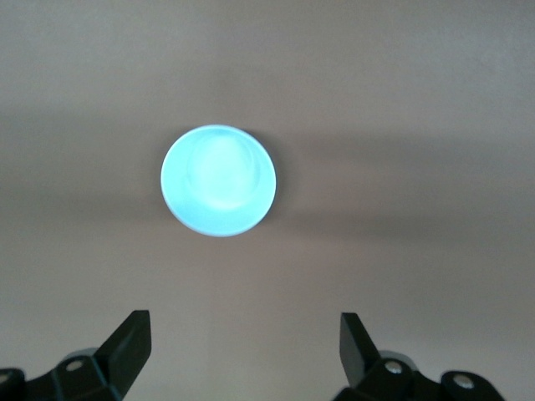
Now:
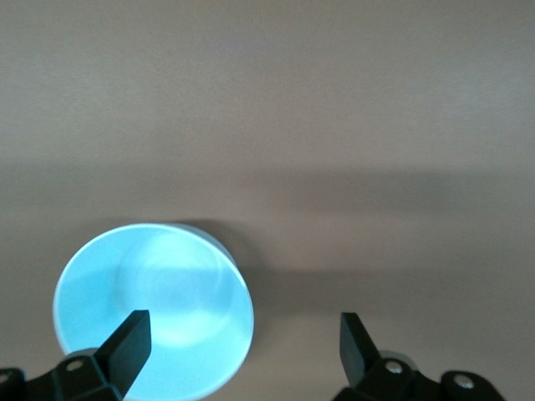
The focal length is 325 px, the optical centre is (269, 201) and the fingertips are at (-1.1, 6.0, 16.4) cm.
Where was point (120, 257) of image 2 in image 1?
[191, 151]
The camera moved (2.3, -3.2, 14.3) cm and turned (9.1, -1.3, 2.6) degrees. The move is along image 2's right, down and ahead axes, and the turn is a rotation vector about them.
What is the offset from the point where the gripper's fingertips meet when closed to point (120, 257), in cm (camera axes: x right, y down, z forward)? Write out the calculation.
In image 1: (191, 151)
Lens distortion: small
With the camera's turn undone = (191, 151) rotated by (-9.1, 1.3, -2.6) degrees = (199, 206)
Disparity in x = 199 - 120 = 79 px
Pixels from centre = 199 - 269 = -70 px
Depth = (focal length * move right - pixels from centre * move ahead) / disparity = (325 * 2.3 - (-70) * 14.3) / 79 = (747.5 - (-1001)) / 79 = 1748.5 / 79 = 22.1 cm
Right of the camera = (x - centre x) * depth / focal length = (120 - 269) * 22.1 / 325 = -10.1 cm
Down from the camera = (y - centre y) * depth / focal length = (257 - 201) * 22.1 / 325 = 3.8 cm
From the fingertips = (right, down, depth) - fingertips = (-10.1, 3.8, 22.1) - (-1.1, 6.0, 16.4) = (-9.0, -2.2, 5.7) cm
Would the fingertips close on that exact spot? no
